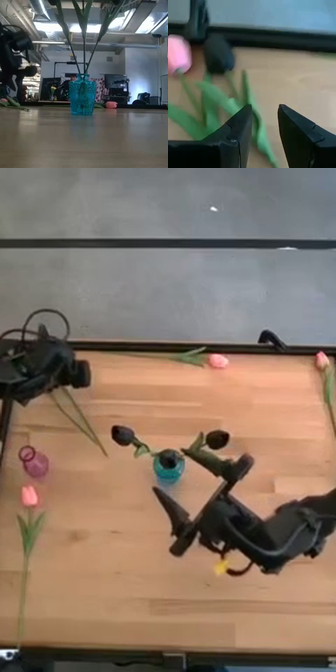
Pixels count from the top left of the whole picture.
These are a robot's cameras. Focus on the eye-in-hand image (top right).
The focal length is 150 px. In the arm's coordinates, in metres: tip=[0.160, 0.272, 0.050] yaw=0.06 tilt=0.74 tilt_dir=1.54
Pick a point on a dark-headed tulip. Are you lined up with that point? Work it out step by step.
Dark-headed tulip: pixel (218, 55)
Where the gripper would land if it went straight down: (250, 125)
Error right in the image ≈ -0.041 m
Error up in the image ≈ 0.082 m
Image right, in the arm's axes = (cos(yaw), sin(yaw)) = (cos(0.06), sin(0.06)) = (0.998, 0.060)
Image up, in the arm's axes = (-sin(yaw), cos(yaw)) = (-0.060, 0.998)
Move = error right * image right + error up * image up = -0.041 * (0.998, 0.060) + 0.082 * (-0.060, 0.998) = (-0.046, 0.079) m
New position = tip + move = (0.160, 0.272) + (-0.046, 0.079) = (0.114, 0.351) m
Distance to move = sqrt((-0.046)^2 + 0.079^2) = 0.091 m
Lined up (within 0.02 m)? 0.091 >= 0.02, so no
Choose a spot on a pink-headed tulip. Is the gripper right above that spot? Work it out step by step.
Pink-headed tulip: pixel (175, 53)
Where the gripper would land if it went straight down: (250, 125)
Error right in the image ≈ -0.093 m
Error up in the image ≈ 0.082 m
Image right, in the arm's axes = (cos(yaw), sin(yaw)) = (cos(0.06), sin(0.06)) = (0.998, 0.060)
Image up, in the arm's axes = (-sin(yaw), cos(yaw)) = (-0.060, 0.998)
Move = error right * image right + error up * image up = -0.093 * (0.998, 0.060) + 0.082 * (-0.060, 0.998) = (-0.098, 0.076) m
New position = tip + move = (0.160, 0.272) + (-0.098, 0.076) = (0.062, 0.348) m
Distance to move = sqrt((-0.098)^2 + 0.076^2) = 0.124 m
Lined up (within 0.02 m)? 0.124 >= 0.02, so no
